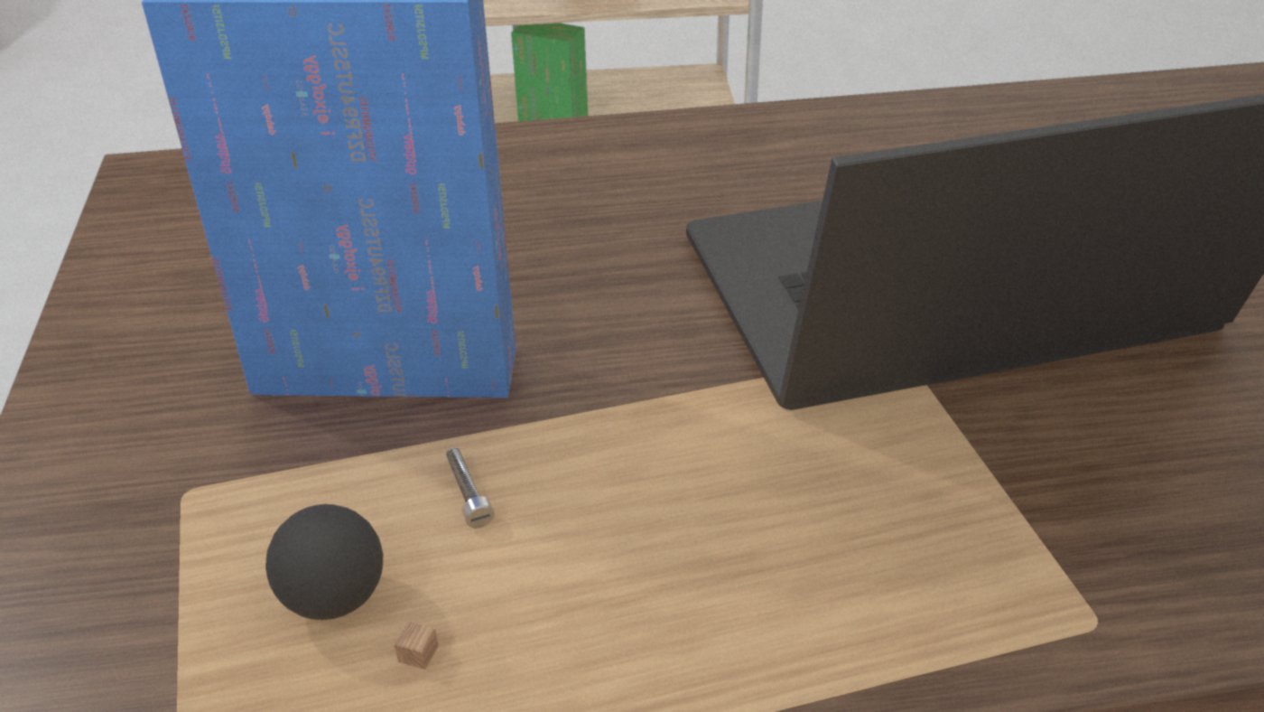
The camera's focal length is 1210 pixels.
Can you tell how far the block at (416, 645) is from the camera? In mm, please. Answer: 677 millimetres
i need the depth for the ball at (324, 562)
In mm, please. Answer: 673 millimetres
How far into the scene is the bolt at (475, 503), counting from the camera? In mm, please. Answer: 761 millimetres
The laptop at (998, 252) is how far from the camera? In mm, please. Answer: 773 millimetres
